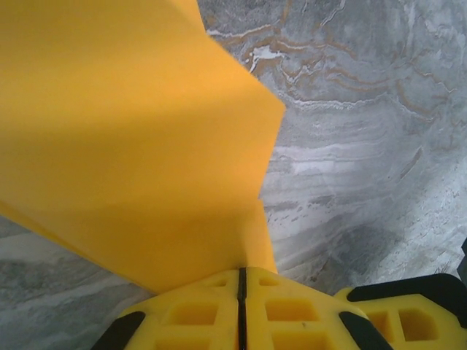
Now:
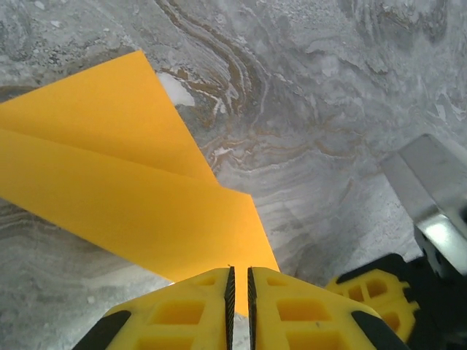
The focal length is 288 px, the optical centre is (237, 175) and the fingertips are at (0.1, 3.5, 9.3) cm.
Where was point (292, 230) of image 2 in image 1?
[336, 205]
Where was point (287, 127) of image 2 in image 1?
[369, 48]
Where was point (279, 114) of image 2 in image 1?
[365, 20]
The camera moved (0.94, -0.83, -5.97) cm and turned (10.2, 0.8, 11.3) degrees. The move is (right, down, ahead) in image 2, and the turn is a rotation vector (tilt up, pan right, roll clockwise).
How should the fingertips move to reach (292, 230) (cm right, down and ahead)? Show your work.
Same point in image 1: (336, 205)
Lens distortion: small
Corrected for the turn = (336, 205) rotated by (-10.2, -0.8, -11.3) degrees = (343, 237)
Shift in x = 343 - 292 = 51 px
Pixels from centre = 343 - 237 = 106 px
Depth = (focal length * move right - pixels from centre * move ahead) / shift = (288 * 0.94 - 106 * (-5.97)) / 51 = (270.72 - (-632.82)) / 51 = 903.54 / 51 = 17.7 cm
Right of the camera = (x - centre x) * depth / focal length = (292 - 237) * 17.7 / 288 = 3.4 cm
Down from the camera = (y - centre y) * depth / focal length = (230 - 175) * 17.7 / 288 = 3.4 cm
From the fingertips = (right, down, depth) - fingertips = (3.4, 3.4, 17.7) - (0.1, 3.5, 9.3) = (3.3, -0.1, 8.4) cm
Is that point where the fingertips would close? no
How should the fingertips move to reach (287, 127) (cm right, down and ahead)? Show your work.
Same point in image 1: (369, 48)
Lens distortion: small
Corrected for the turn = (369, 48) rotated by (-10.2, -0.8, -11.3) degrees = (335, 85)
Shift in x = 335 - 287 = 48 px
Pixels from centre = 335 - 237 = 98 px
Depth = (focal length * move right - pixels from centre * move ahead) / shift = (288 * 0.94 - 98 * (-5.97)) / 48 = (270.72 - (-585.06)) / 48 = 855.78 / 48 = 17.8 cm
Right of the camera = (x - centre x) * depth / focal length = (287 - 237) * 17.8 / 288 = 3.1 cm
Down from the camera = (y - centre y) * depth / focal length = (127 - 175) * 17.8 / 288 = -3.0 cm
From the fingertips = (right, down, depth) - fingertips = (3.1, -3.0, 17.8) - (0.1, 3.5, 9.3) = (3.0, -6.5, 8.5) cm
Is that point where the fingertips would close? no
